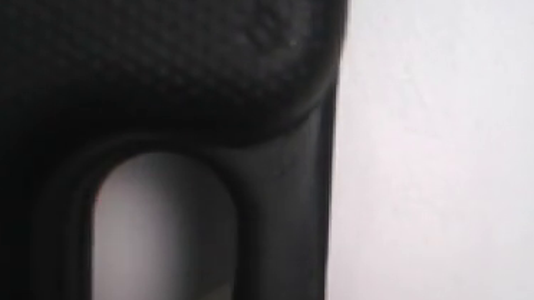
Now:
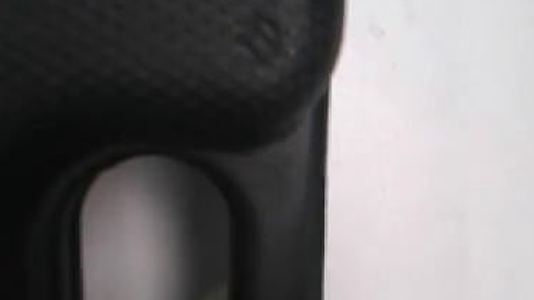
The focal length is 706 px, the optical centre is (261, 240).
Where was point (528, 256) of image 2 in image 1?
out of view
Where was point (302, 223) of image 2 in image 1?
moved
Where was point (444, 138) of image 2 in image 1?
out of view
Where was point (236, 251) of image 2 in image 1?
moved
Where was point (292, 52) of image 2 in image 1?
moved
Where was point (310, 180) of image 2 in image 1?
moved
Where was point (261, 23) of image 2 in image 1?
moved
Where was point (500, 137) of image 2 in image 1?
out of view
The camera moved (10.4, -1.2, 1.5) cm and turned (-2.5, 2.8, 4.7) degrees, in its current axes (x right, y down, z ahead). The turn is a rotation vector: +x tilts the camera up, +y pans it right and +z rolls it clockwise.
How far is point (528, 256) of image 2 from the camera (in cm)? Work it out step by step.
In image 1: out of view, so can't triangulate
Depth ≈ 15.2 cm
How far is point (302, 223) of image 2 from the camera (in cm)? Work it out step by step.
In image 1: it moved, so can't triangulate
Depth ≈ 10.1 cm
